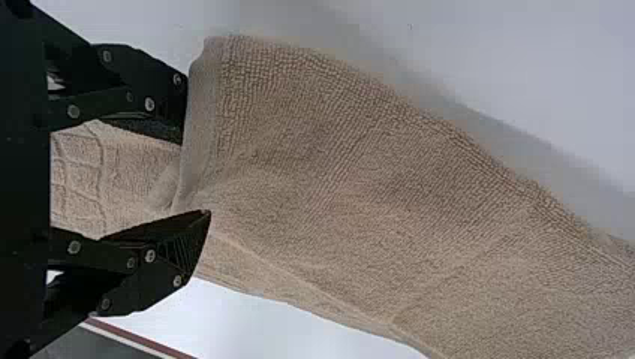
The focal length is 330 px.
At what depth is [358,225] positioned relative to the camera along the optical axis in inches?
8.92

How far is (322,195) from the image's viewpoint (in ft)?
0.720

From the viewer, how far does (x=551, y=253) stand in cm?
19.2

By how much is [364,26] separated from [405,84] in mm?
38

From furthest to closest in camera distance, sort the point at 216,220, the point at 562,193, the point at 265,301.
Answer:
the point at 265,301 > the point at 216,220 > the point at 562,193

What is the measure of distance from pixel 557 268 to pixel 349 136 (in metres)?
0.151

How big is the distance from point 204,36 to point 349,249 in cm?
17.0

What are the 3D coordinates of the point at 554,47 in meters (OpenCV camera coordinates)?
(0.113, -0.064, 0.156)

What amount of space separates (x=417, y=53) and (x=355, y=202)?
0.099 metres

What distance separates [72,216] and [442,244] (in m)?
0.297

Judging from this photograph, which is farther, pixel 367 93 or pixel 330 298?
pixel 330 298

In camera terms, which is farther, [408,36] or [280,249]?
[280,249]

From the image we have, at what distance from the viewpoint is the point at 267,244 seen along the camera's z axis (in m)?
0.246

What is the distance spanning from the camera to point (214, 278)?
29.8cm

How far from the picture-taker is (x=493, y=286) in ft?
0.737

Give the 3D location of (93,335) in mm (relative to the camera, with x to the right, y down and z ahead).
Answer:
(-1918, 1324, 2700)

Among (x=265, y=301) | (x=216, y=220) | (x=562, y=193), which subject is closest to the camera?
(x=562, y=193)

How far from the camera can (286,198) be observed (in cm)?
22.6

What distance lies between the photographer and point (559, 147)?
181 mm

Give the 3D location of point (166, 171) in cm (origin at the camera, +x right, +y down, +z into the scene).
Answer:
(-11.5, -0.5, 24.1)

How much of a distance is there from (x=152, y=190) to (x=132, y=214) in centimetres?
3.7

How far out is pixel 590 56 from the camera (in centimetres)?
15.7

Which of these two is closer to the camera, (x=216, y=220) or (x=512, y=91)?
(x=512, y=91)
